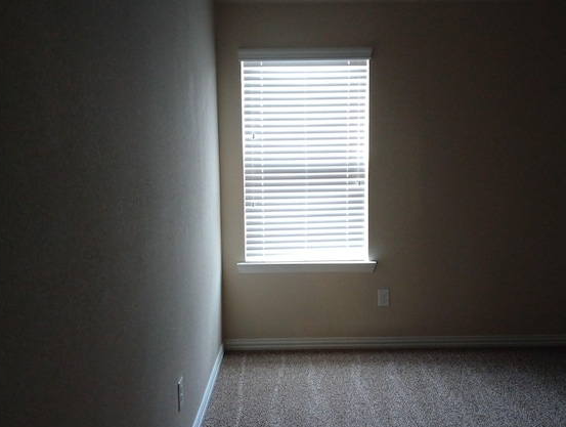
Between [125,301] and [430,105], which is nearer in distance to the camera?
[125,301]

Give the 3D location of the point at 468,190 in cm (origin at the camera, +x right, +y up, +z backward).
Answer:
(132, 16, -358)

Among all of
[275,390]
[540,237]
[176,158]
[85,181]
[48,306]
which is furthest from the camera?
[540,237]

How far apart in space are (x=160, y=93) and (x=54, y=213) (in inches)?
39.9

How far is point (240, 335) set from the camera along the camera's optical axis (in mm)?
3682

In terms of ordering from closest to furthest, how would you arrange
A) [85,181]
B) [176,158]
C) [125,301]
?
[85,181]
[125,301]
[176,158]

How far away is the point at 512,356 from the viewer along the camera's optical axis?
3467 mm

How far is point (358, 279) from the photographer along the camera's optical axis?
3.64 m

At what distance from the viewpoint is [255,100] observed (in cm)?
358

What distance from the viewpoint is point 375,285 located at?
3644 millimetres

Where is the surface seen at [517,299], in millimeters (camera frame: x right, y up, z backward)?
(1707, -626, -3637)

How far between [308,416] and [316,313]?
1.05 m

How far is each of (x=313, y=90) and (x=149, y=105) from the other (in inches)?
76.8

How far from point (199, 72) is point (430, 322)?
2352 mm

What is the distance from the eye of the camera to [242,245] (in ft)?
12.0

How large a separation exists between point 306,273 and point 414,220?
2.82ft

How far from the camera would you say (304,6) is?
351 centimetres

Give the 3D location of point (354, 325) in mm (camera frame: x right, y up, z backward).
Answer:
(523, -814, -3672)

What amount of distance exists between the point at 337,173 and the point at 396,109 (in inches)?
24.0

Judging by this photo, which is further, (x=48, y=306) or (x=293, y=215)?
(x=293, y=215)

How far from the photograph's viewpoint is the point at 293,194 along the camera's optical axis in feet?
11.9

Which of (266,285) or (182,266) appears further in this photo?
(266,285)

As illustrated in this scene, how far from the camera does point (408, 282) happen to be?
143 inches
